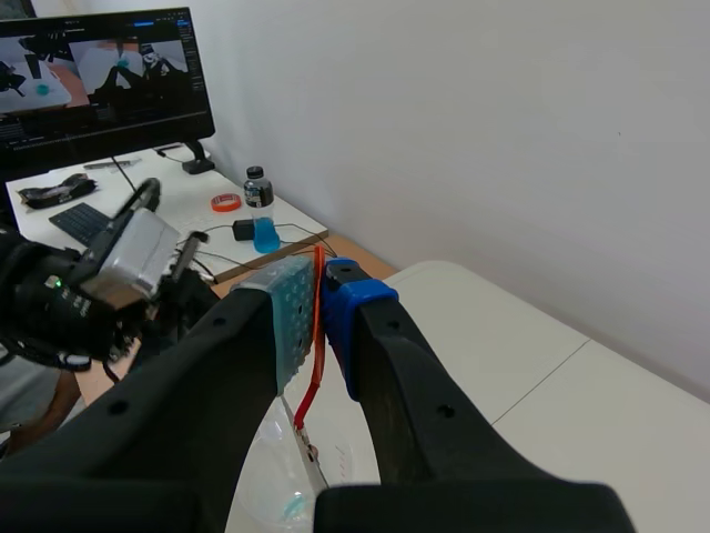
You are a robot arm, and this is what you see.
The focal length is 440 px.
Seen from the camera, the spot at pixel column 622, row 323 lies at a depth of 667 millimetres.
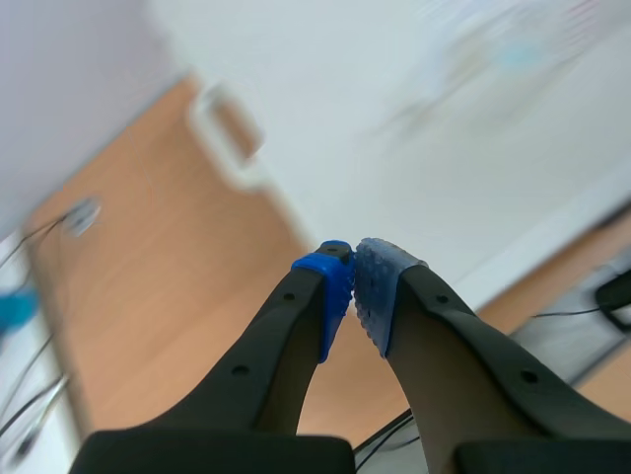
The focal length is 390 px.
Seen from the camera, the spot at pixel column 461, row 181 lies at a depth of 292 millimetres.
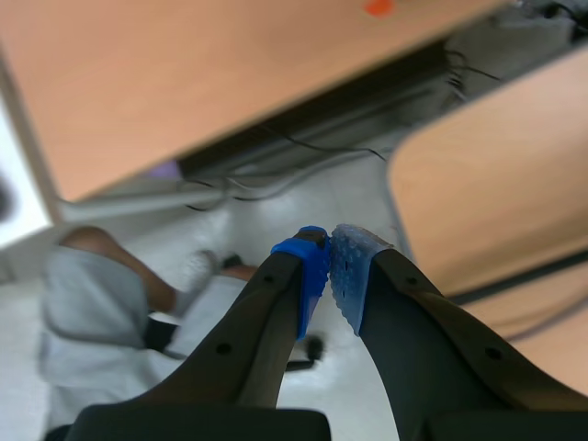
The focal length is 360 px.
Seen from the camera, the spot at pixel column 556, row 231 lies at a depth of 353 millimetres.
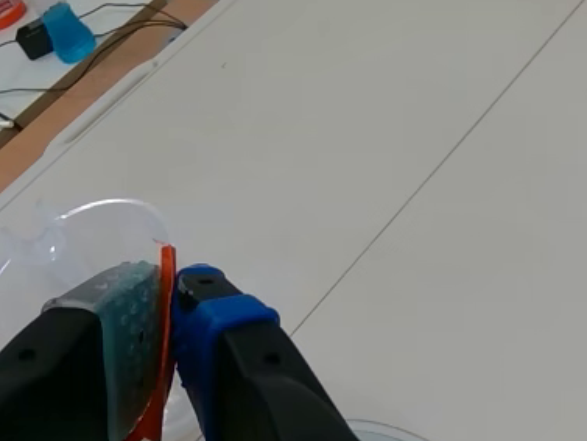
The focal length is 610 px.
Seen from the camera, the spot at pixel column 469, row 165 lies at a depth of 348 millimetres.
